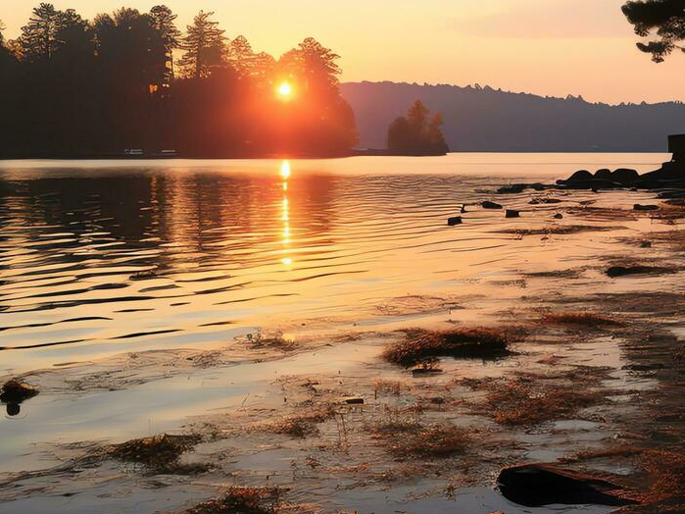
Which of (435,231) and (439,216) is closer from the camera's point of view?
(435,231)

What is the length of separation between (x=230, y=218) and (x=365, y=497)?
24646mm

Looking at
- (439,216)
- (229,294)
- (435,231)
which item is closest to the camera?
(229,294)

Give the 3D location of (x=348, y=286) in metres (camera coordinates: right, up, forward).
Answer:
(0.13, -0.44, 14.99)

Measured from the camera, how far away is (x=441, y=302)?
511 inches

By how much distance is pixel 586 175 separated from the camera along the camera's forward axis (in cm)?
4597

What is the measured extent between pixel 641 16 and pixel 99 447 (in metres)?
33.5

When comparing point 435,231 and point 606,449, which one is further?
point 435,231

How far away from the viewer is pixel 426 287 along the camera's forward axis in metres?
14.4

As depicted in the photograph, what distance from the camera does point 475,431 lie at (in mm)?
6965

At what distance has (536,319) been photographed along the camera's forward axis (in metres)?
11.2

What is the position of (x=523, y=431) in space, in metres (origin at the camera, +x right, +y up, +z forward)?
(1.30, -1.23, 6.88)

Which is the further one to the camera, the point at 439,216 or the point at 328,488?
the point at 439,216

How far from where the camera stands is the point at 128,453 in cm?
695

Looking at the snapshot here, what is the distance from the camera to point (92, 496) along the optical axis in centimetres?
614

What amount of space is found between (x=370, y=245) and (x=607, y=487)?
15.8 m

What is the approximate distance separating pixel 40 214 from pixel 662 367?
26415mm

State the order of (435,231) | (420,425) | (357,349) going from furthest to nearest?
(435,231) → (357,349) → (420,425)

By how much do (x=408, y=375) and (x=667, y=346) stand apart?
2.60 meters

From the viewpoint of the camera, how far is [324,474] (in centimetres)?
623

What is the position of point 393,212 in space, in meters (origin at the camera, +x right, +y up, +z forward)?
(1.70, 1.46, 31.52)

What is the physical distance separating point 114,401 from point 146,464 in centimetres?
195

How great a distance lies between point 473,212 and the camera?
98.3ft
